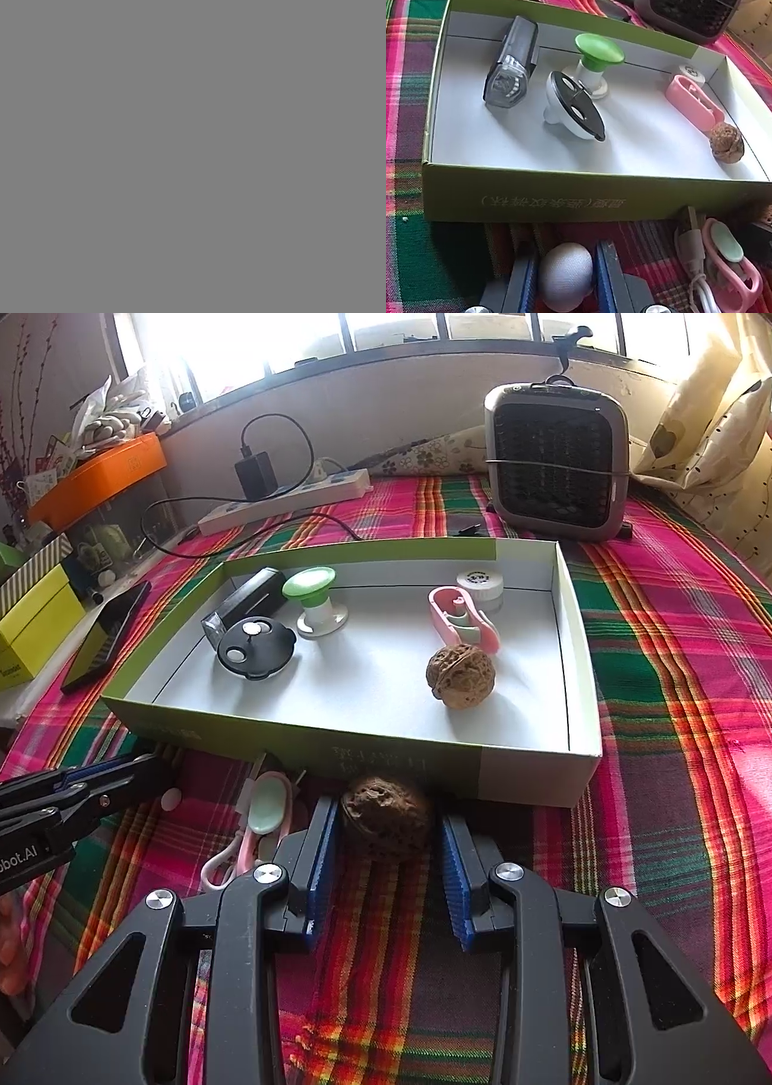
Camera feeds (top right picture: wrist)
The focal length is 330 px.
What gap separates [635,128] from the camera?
0.21m

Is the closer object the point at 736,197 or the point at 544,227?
the point at 544,227

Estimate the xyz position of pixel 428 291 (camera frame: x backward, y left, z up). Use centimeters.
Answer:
(-10.5, 5.4, -4.9)

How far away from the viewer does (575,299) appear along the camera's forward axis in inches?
4.24

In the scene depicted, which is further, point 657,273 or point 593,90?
point 593,90

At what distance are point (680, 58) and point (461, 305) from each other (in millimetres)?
250

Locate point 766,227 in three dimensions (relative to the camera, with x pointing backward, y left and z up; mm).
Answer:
(-150, -97, -36)

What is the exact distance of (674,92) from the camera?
24.2 cm

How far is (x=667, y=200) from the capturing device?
0.474 feet

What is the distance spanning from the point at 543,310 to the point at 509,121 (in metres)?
0.10

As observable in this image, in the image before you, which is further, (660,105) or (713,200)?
(660,105)

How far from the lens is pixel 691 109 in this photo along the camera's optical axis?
23.5 centimetres

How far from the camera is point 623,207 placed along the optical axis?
14.3 cm

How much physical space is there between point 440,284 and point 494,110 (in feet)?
0.32

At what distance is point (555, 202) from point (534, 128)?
0.06 m

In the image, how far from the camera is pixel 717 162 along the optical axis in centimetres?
21.8

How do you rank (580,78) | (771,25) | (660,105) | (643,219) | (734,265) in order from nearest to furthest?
(734,265), (643,219), (580,78), (660,105), (771,25)

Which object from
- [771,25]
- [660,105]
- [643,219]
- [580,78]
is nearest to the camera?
[643,219]

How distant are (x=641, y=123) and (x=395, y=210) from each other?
0.508 feet

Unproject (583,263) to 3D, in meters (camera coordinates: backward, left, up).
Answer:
(-0.111, -0.002, -0.037)

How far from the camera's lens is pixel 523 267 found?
0.10 m

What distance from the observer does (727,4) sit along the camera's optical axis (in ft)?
1.07

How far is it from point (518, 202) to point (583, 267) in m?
0.03
